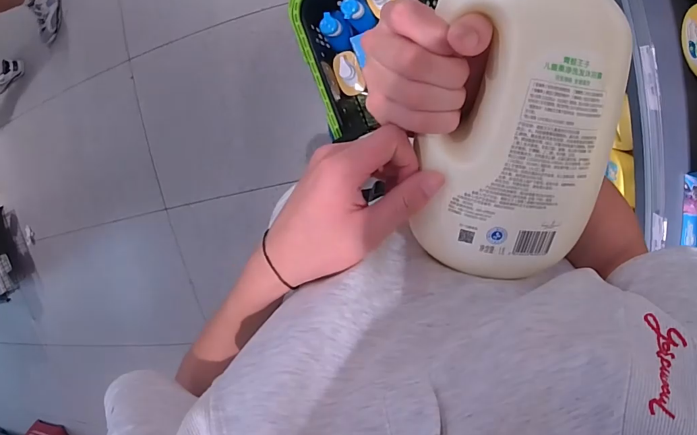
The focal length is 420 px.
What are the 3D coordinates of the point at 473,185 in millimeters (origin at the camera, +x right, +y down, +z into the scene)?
(73, -19, 235)

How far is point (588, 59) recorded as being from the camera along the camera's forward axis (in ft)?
0.58

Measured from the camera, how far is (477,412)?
0.17m

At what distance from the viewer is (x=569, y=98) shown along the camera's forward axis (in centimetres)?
19.0

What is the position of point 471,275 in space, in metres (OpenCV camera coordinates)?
(0.084, 0.039, 0.274)

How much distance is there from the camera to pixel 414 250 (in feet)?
0.99

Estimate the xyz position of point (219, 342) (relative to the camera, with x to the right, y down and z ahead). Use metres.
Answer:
(-0.105, 0.102, 0.316)

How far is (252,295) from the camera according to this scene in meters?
0.29

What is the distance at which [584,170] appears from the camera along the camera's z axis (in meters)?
0.22

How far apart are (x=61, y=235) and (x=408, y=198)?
1885mm

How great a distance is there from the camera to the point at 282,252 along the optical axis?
0.874 ft

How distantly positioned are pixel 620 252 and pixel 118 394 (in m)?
0.44

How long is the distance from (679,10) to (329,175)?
2.191ft

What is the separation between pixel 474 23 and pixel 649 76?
52.0 centimetres

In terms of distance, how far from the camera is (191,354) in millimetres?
342

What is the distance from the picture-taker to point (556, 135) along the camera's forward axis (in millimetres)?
203

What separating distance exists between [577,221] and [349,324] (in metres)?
0.16
